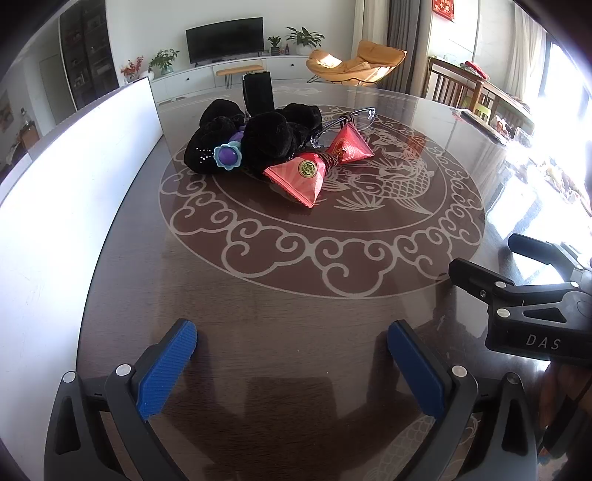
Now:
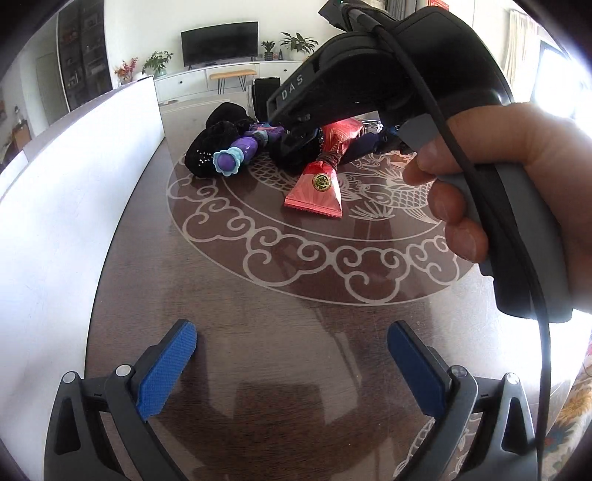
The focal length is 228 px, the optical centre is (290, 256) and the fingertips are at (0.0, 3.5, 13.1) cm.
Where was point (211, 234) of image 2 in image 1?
[195, 227]
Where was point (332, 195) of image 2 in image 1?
[316, 182]
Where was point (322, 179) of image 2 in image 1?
[308, 166]
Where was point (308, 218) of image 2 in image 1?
[291, 209]
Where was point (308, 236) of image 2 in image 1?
[288, 227]
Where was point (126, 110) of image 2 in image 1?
[123, 110]
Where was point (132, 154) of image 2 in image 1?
[127, 153]
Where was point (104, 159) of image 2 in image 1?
[100, 158]
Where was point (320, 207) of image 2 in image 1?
[301, 195]
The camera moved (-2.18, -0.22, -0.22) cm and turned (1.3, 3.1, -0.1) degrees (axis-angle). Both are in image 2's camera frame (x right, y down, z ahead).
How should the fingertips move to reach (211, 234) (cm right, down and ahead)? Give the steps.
Match in image 1: (195, 227)
Lens distortion: too large to triangulate
Estimated depth ≈ 15.5 cm
Right of the camera ≈ -5.6 cm
Down from the camera ≈ -1.6 cm
Offset = (right, down, depth) − fingertips = (-5.6, -1.6, 15.5) − (0.0, 3.5, 13.1) = (-5.6, -5.1, 2.4) cm
Between the fingers? no
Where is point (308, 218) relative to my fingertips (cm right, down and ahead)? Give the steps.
Match in image 1: (291, 209)
Lens distortion: small
Corrected for the turn = (291, 209) rotated by (-1.3, -3.1, 0.1) degrees = (279, 214)
Disparity in x = 279 − 308 = -29 px
Pixels from centre = 279 − 290 = -11 px
Depth = (focal length × move right − pixels from centre × move ahead) ÷ disparity = (228 × (-2.18) − (-11) × (-0.22)) ÷ (-29) = (-497.04 − 2.42) ÷ (-29) = -499.46 ÷ (-29) = 17.2 cm
Right of the camera = (x − centre x) × depth ÷ focal length = (308 − 290) × 17.2 ÷ 228 = 1.4 cm
Down from the camera = (y − centre y) × depth ÷ focal length = (218 − 256) × 17.2 ÷ 228 = -2.9 cm
Offset = (right, down, depth) − fingertips = (1.4, -2.9, 17.2) − (0.0, 3.5, 13.1) = (1.4, -6.4, 4.1) cm
Between the fingers? no
